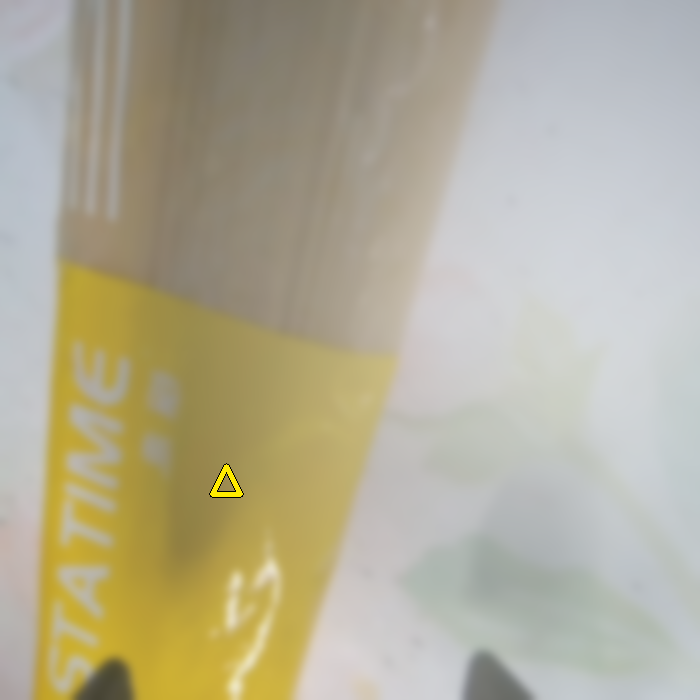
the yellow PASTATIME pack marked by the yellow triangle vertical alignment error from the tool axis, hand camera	0.03 m up
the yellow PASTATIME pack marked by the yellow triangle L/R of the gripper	Left
